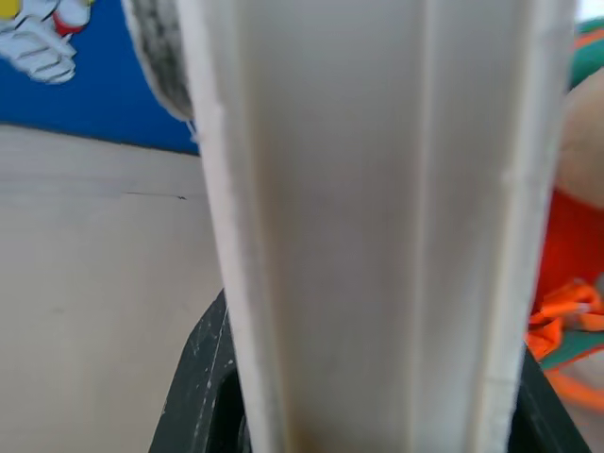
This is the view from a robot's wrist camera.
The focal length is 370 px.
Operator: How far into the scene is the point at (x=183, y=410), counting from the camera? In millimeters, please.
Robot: It's 59 mm away.
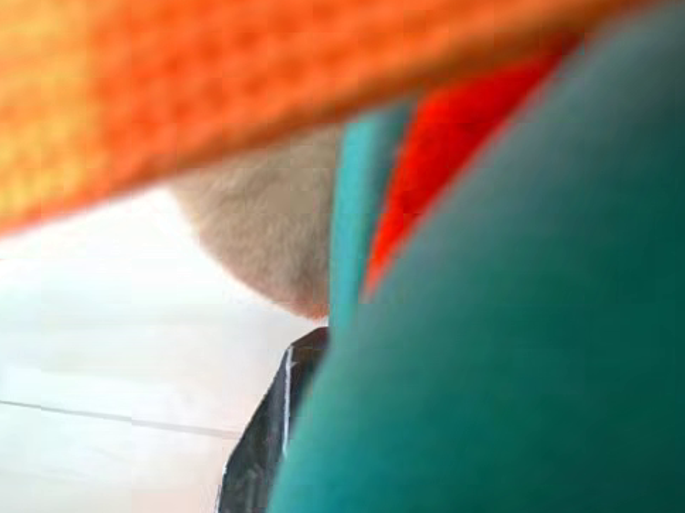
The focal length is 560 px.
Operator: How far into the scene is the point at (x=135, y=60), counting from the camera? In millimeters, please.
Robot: It's 50 mm away.
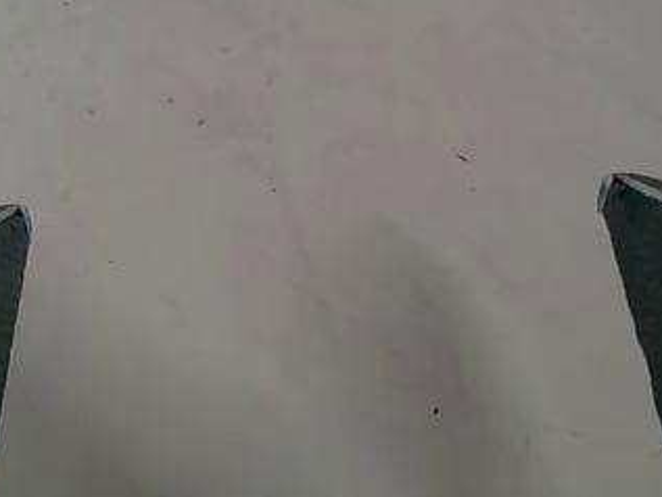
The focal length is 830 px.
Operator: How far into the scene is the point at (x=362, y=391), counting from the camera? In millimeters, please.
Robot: It's 128 mm away.
